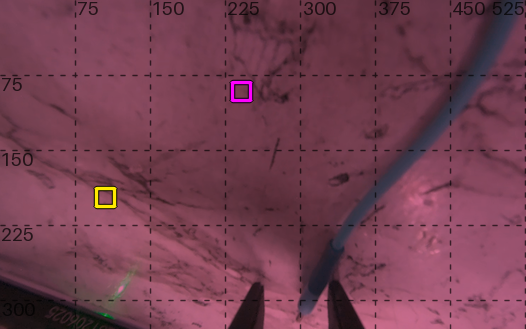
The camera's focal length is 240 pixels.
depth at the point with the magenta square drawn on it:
5.3cm
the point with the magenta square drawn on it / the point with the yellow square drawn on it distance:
6.4cm
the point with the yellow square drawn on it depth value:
8.7cm
